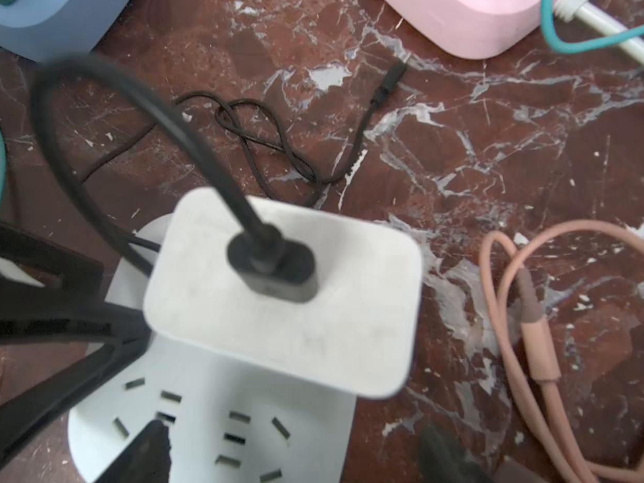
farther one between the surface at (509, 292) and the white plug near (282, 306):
surface at (509, 292)
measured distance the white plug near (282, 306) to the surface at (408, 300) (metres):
0.025
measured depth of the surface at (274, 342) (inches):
2.7
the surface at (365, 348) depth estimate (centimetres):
6.8
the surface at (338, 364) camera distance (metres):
0.068
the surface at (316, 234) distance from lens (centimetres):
7.4
